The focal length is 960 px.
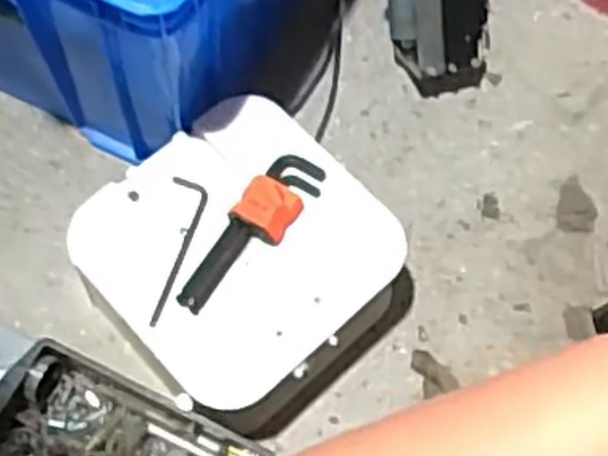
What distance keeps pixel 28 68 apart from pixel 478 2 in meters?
0.471

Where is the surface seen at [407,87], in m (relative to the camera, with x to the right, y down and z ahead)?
(0.114, -0.156, 1.057)

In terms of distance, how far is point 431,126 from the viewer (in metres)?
1.036

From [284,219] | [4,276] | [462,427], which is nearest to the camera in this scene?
[462,427]

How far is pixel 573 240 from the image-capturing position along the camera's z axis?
100.0 cm

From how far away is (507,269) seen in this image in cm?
98.8

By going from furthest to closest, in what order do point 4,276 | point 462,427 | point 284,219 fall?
point 4,276 → point 284,219 → point 462,427

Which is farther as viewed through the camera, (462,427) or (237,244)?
(237,244)

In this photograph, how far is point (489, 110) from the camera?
105.3cm

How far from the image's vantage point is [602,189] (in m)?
1.008

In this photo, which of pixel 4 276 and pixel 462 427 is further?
pixel 4 276

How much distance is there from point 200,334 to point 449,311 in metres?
0.269

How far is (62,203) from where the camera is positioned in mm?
1011

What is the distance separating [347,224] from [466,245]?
0.567 feet

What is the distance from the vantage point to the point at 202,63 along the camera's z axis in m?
0.887

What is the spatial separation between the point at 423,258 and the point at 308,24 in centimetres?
30.0

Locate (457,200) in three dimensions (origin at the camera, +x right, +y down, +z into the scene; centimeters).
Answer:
(15.7, -2.9, 98.8)

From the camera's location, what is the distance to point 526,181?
3.282 feet

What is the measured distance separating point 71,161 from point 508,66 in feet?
1.636

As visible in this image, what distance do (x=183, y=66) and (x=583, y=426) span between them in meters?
0.634

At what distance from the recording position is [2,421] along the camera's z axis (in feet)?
2.774

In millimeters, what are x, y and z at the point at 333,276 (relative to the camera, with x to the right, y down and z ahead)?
(25, 42, 852)

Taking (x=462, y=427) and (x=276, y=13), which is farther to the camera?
(x=276, y=13)
